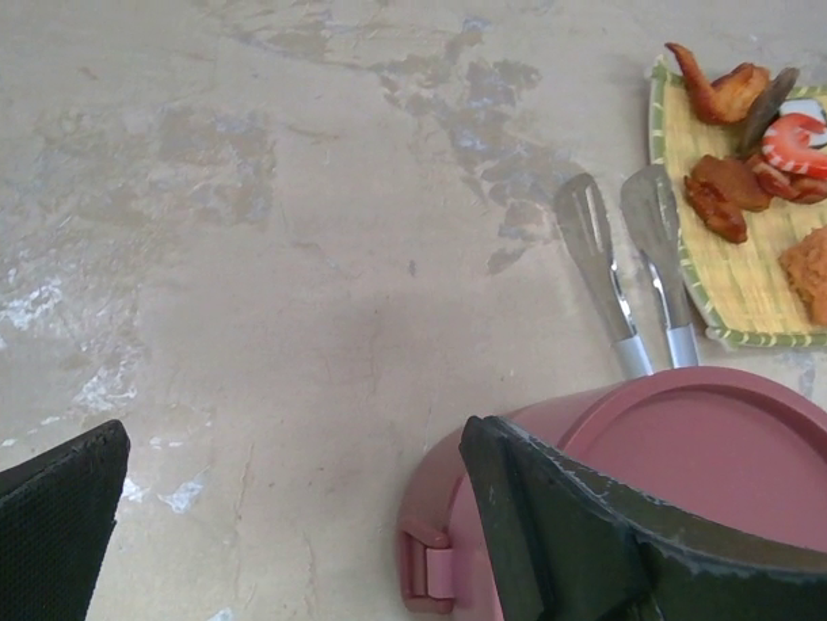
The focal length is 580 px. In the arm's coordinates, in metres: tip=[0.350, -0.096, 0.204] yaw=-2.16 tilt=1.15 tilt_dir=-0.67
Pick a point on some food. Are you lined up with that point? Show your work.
Food: at (818, 263)
Where the gripper would land if it went straight down: (264, 473)
Error right in the picture ≈ 0.374 m
Error up in the picture ≈ 0.142 m
Picture right, in the arm's axes = (cos(yaw), sin(yaw)) = (cos(-2.16), sin(-2.16)) = (-0.556, -0.831)
Picture up, in the arm's axes = (-sin(yaw), cos(yaw)) = (0.831, -0.556)
Move = error right × picture right + error up × picture up = 0.374 × (-0.556, -0.831) + 0.142 × (0.831, -0.556) = (-0.090, -0.390) m
Target = tip + move = (0.350, -0.096) + (-0.090, -0.390) = (0.260, -0.486) m
Distance to move = √((-0.090)² + (-0.390)²) = 0.400 m
Lined up (within 0.02 m)? 0.400 ≥ 0.02, so no
